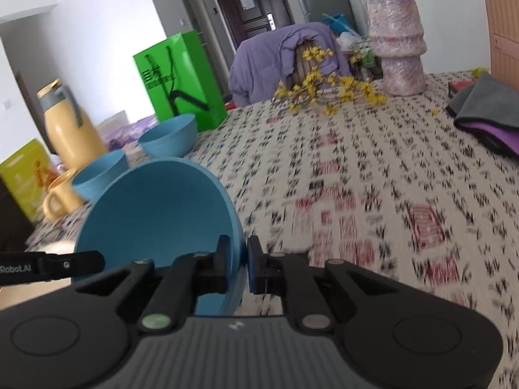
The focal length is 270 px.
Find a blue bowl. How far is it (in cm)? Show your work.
Location: (174, 135)
Edge pixels: (143, 150), (196, 129)
Apparent span = sqrt((196 - 143)**2 + (150 - 129)**2) = 57 px
Actual span ~ 12.6 cm
Depth = focal length * actual span / apparent span = 270 * 12.6 / 57 = 59.7 cm
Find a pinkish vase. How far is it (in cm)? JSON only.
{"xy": [396, 31], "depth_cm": 43.5}
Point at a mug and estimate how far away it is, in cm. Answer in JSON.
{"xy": [60, 196], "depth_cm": 55.6}
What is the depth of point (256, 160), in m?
0.479
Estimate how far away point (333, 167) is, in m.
0.383
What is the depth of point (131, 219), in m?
0.197
